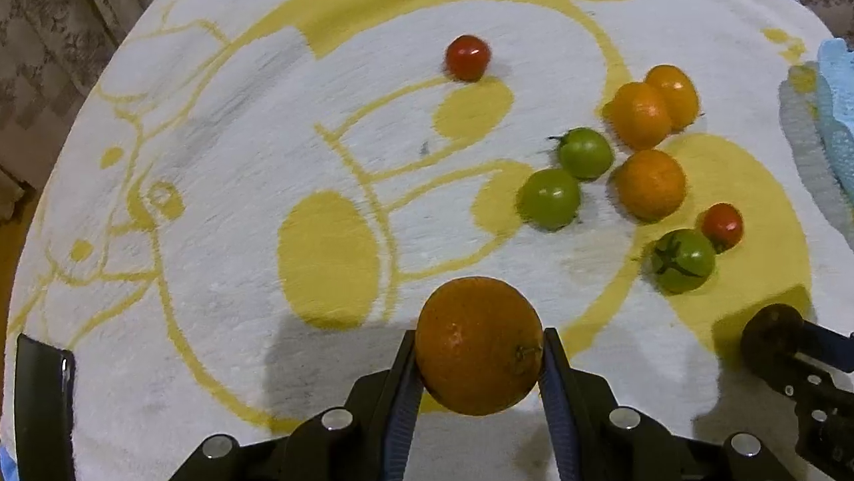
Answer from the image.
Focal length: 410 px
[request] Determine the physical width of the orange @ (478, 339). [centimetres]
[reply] 3.3 cm.
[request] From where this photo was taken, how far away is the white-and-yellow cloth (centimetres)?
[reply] 21.0 cm.
